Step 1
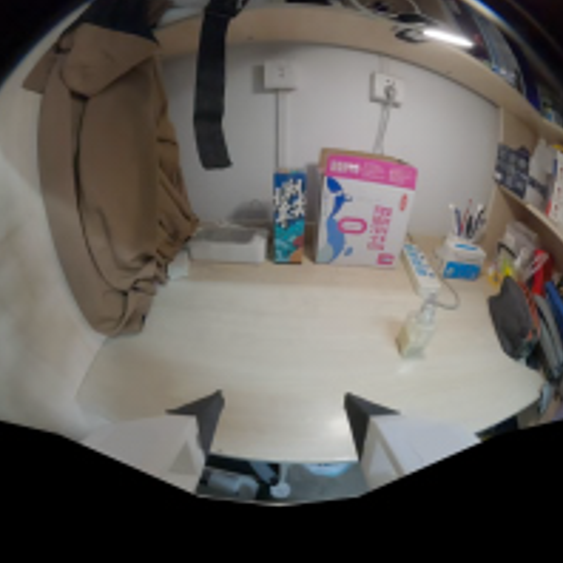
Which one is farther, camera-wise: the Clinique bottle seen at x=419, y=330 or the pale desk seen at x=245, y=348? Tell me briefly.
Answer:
The pale desk is further.
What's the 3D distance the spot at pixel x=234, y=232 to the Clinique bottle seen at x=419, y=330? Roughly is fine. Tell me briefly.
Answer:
They're about 20 inches apart.
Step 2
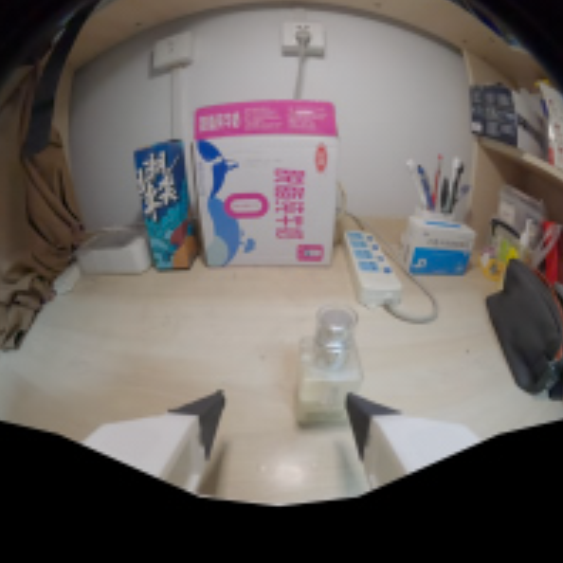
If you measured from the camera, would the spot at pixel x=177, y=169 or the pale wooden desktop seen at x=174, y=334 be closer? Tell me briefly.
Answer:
The closer one is the pale wooden desktop seen at x=174, y=334.
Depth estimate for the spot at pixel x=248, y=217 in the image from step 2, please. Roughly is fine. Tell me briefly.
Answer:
The depth is 15 inches.
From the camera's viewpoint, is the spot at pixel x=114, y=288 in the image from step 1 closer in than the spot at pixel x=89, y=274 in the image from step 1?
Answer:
no
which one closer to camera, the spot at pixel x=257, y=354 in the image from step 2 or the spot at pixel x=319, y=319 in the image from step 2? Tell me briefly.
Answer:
Should be the spot at pixel x=319, y=319 in the image from step 2.
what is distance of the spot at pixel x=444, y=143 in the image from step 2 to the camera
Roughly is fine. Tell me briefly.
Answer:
Roughly 17 inches from the viewpoint.
